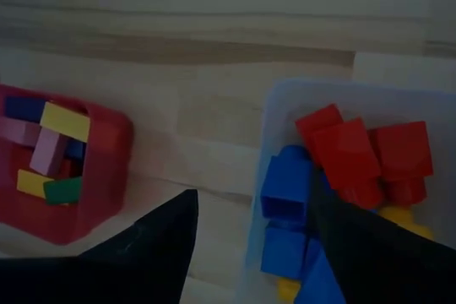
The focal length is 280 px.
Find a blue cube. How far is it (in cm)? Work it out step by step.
Location: (285, 245)
Opposite edges: (279, 275), (286, 230)
Span in the image = √((286 - 279)² + (275 - 230)²) = 46 px
True span ≈ 3.6 cm
Distance from the camera = focal length × true span / span in the image = 280 × 3.6 / 46 = 21.9 cm
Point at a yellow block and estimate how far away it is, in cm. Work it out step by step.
Location: (61, 119)
Opposite edges: (61, 134), (70, 111)
Span in the image = √((70 - 61)² + (134 - 111)²) = 25 px
True span ≈ 2.4 cm
Distance from the camera = focal length × true span / span in the image = 280 × 2.4 / 25 = 26.9 cm
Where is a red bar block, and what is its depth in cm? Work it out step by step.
Location: (344, 152)
Opposite edges: (327, 176), (376, 158)
Span in the image = √((376 - 327)² + (176 - 158)²) = 52 px
True span ≈ 3.2 cm
Distance from the camera = focal length × true span / span in the image = 280 × 3.2 / 52 = 17.2 cm
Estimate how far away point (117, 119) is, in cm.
25.8
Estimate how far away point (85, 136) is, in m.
0.259
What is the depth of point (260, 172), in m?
0.251
